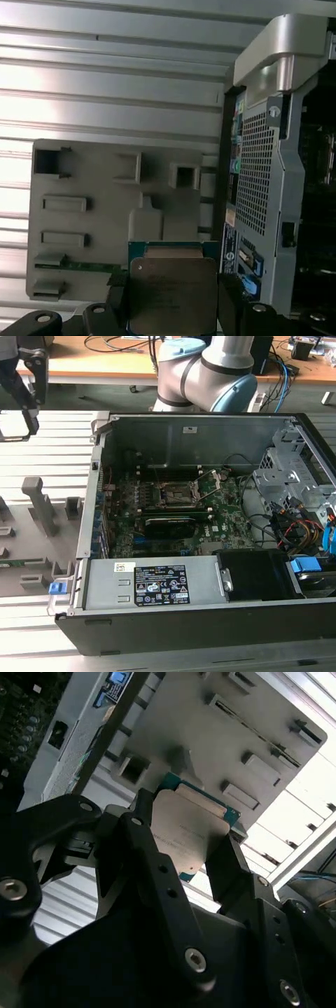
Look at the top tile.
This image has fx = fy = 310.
How far off is the cpu at (171,296) from whoever took this picture? Round it. Answer in a sentence.
Answer: The cpu at (171,296) is at a depth of 14 cm.
How far off is the grey fixture plate at (110,188) from whoever took this picture? Round it. Answer in a sentence.
Answer: The grey fixture plate at (110,188) is at a depth of 39 cm.
How far off is the spot at (186,25) from whoever took this picture? Round it. Answer in a sentence.
Answer: The spot at (186,25) is at a depth of 39 cm.
How far off is the spot at (120,209) from whoever took this picture? Round it. Answer in a sentence.
Answer: The spot at (120,209) is at a depth of 39 cm.
How far off is the spot at (321,177) from whoever took this picture? Round it. Answer in a sentence.
Answer: The spot at (321,177) is at a depth of 39 cm.
